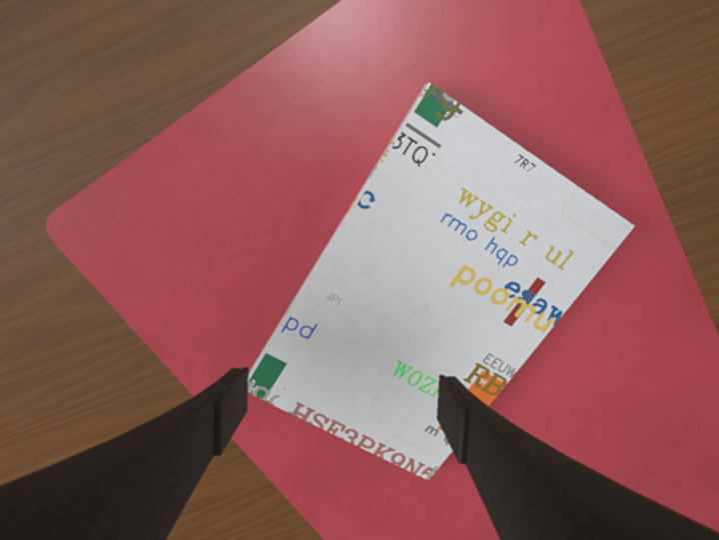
[INFO] the book near column 433, row 284 range from camera (centimeters): 22
[INFO] the spot at pixel column 288, row 74/the spot at pixel column 144, row 339 closer to camera: spot at pixel column 288, row 74
[INFO] measured distance the book near column 433, row 284 to the spot at pixel column 195, row 230 (centimeters): 12
